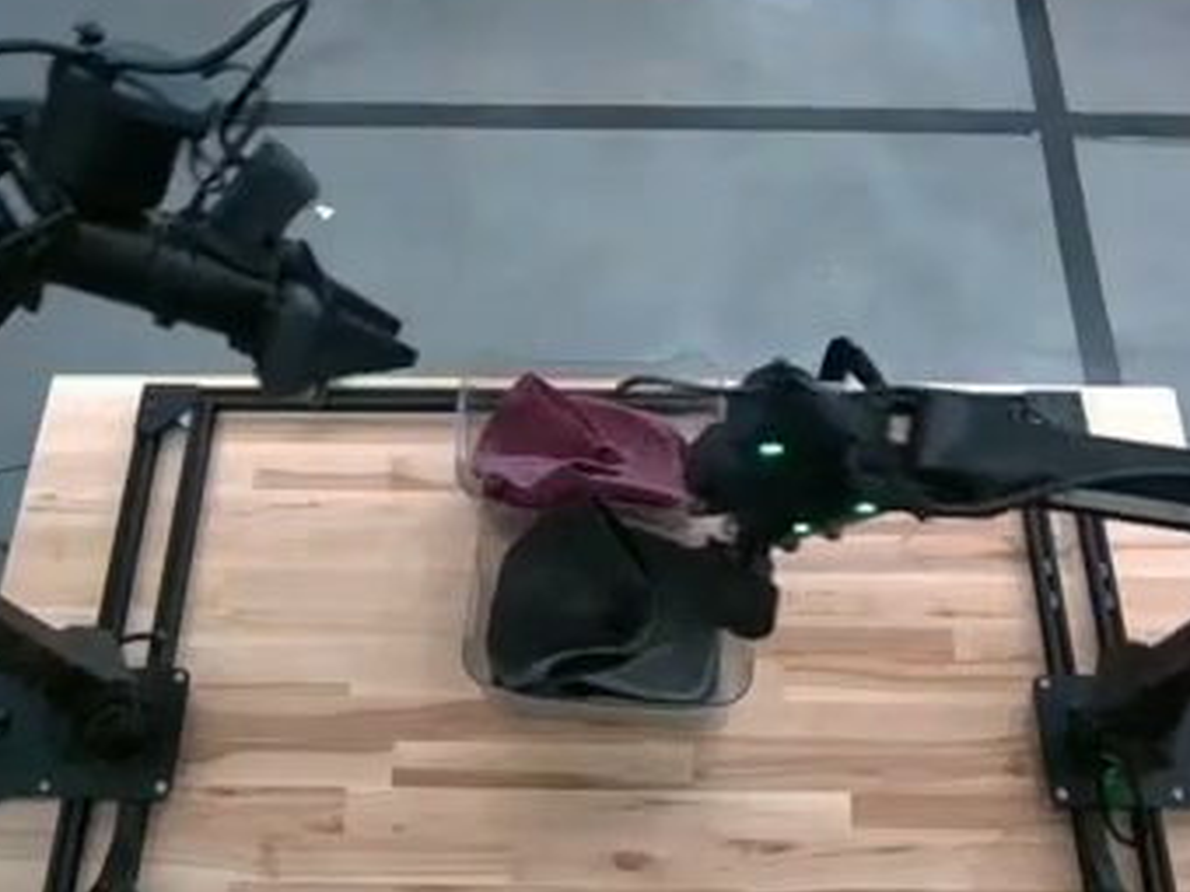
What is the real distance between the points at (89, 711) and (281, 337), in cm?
48.5
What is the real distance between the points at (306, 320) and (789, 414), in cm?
29.4
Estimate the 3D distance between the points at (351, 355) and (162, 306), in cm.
10.5
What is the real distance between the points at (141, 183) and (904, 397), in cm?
46.6
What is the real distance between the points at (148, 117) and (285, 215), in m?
0.090
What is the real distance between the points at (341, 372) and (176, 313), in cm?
9.4
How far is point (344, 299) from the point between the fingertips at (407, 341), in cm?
4.7
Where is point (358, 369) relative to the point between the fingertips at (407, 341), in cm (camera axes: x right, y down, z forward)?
-2.2, 2.5, -4.1
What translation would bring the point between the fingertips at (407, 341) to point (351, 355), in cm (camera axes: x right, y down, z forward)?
-2.5, 1.8, -4.6
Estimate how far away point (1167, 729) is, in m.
0.897
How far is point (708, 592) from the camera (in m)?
0.779
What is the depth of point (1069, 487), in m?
0.675
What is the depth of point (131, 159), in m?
0.548
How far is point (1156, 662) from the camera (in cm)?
87.6
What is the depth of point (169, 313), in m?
0.615
